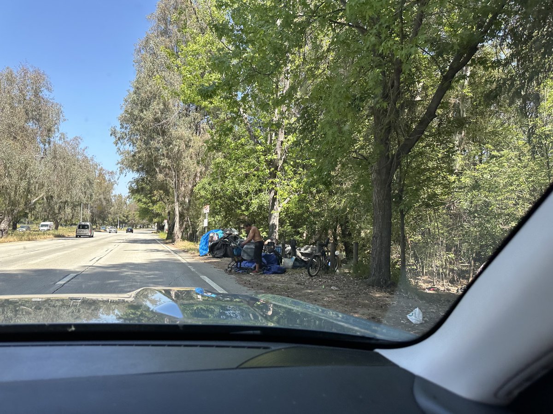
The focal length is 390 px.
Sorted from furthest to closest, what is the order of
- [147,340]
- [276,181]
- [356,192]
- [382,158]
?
[276,181] → [356,192] → [382,158] → [147,340]

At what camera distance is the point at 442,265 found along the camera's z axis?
33.8 feet

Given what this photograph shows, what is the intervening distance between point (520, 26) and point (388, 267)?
6077mm

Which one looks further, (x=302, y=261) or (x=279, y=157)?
(x=279, y=157)

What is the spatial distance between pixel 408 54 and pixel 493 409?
22.0ft

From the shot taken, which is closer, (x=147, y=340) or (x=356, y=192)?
(x=147, y=340)

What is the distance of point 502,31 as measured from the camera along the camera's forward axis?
7281 millimetres

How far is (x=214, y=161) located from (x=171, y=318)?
67.7 ft

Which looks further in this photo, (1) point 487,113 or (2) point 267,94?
(2) point 267,94

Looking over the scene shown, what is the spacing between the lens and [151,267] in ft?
49.0

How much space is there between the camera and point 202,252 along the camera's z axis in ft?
73.9

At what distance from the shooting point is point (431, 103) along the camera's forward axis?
9.10m

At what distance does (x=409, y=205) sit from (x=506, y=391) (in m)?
9.41

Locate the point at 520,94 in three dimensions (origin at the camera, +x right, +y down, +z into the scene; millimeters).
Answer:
(4067, -1874, 6594)

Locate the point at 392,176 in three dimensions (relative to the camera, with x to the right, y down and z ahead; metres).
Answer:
(2.99, -0.78, 10.19)

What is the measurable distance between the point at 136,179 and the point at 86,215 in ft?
124

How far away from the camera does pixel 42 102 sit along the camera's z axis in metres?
38.7

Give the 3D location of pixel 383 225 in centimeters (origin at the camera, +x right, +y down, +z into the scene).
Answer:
(280, 49, 1033)

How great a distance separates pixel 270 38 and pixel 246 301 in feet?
24.6

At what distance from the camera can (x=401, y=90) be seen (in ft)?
31.6

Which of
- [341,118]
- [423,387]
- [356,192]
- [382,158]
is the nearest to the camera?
[423,387]

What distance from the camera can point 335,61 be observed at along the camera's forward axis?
904cm

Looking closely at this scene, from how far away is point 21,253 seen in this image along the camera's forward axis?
2034cm
